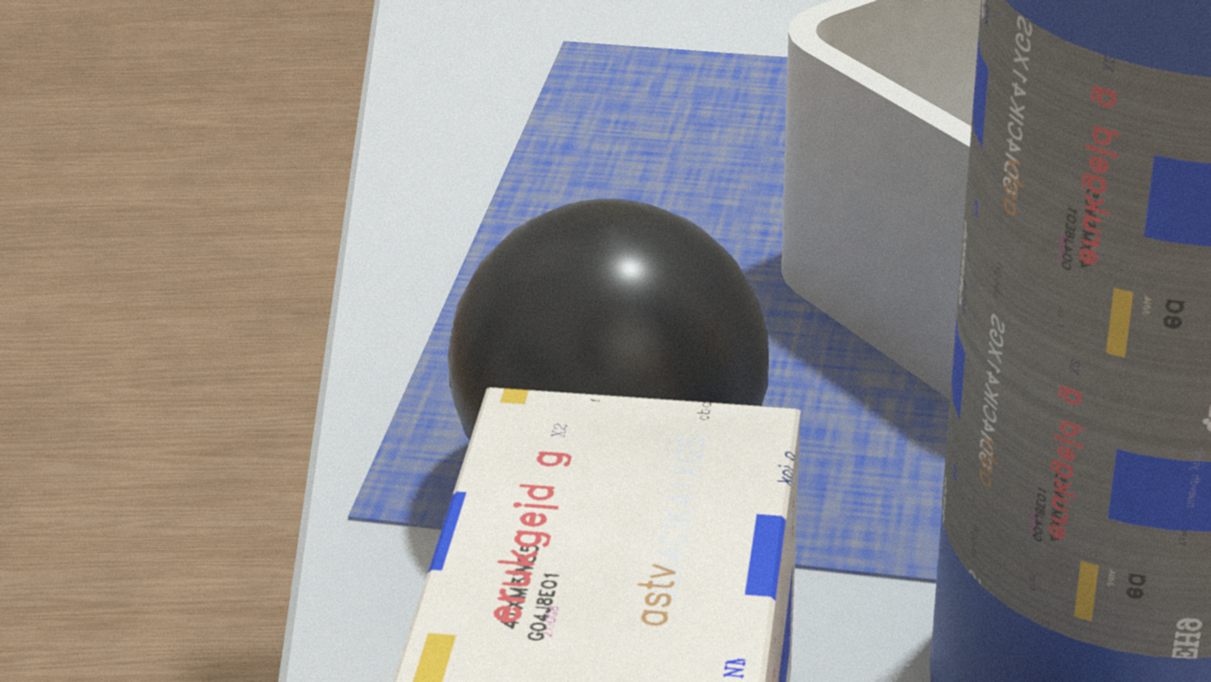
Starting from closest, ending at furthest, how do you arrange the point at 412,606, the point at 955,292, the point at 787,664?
the point at 787,664
the point at 412,606
the point at 955,292

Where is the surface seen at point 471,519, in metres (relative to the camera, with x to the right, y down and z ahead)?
(-0.023, 0.030, 0.403)

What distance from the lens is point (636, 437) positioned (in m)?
0.42

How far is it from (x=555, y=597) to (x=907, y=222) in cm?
17.5

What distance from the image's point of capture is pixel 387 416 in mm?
538

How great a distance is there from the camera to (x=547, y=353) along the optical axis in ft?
1.52

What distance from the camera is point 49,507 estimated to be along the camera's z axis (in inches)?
62.27

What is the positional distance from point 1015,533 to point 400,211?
24.8cm

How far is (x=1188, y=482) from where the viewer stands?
38.4cm

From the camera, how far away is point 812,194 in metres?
0.56

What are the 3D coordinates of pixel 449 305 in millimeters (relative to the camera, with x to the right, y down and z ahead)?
(-38, -8, 574)

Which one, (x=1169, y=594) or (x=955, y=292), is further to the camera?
(x=955, y=292)

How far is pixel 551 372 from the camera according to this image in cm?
46.3

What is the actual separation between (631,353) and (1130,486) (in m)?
0.11

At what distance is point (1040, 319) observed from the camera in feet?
1.25

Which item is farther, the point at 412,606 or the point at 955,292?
the point at 955,292

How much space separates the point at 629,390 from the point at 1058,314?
0.11 metres

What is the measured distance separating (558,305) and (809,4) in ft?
0.89

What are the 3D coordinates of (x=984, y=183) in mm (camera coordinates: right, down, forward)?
(62, -26, 387)

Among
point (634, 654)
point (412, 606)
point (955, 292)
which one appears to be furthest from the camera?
point (955, 292)

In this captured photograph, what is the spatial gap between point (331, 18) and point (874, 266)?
1.69 meters

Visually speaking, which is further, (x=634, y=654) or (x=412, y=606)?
(x=412, y=606)

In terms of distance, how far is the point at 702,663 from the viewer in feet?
1.22
